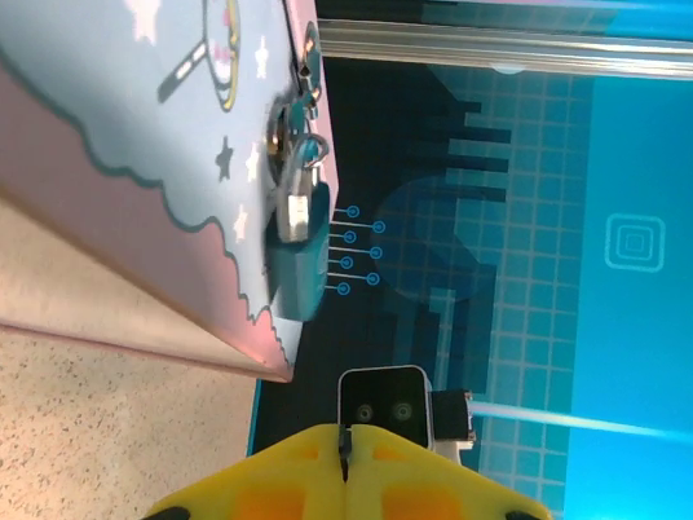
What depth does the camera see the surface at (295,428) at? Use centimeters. Somewhere near 68.5cm.
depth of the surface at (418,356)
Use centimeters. I'd say 68.5cm.
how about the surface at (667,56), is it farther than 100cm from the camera No
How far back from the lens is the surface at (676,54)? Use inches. Roughly 26.9in.
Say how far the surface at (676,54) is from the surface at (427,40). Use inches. Straight line: 13.2in.
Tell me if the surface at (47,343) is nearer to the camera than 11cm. No
